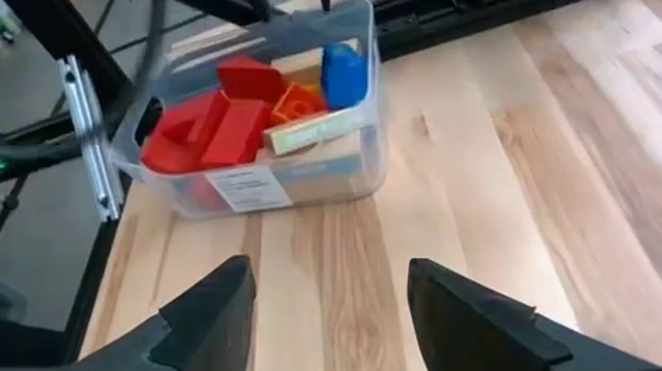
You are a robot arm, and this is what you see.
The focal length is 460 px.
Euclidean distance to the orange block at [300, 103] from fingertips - 24.6 cm.
